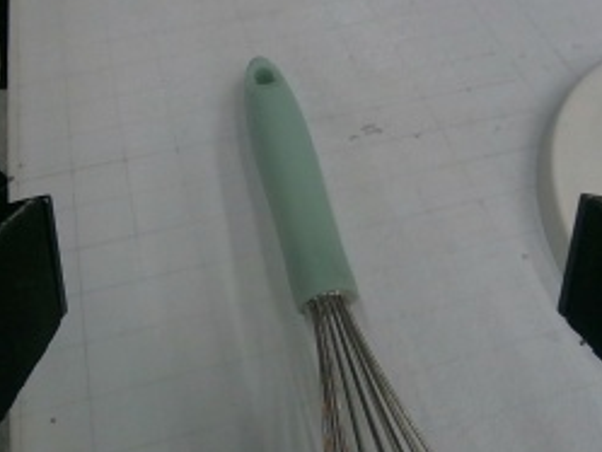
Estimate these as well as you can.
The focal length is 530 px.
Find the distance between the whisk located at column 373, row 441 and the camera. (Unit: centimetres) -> about 17.0 centimetres
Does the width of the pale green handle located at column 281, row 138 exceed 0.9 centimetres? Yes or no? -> yes
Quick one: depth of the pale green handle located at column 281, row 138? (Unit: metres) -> about 0.210 metres
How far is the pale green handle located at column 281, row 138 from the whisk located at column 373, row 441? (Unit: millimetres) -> about 113 millimetres
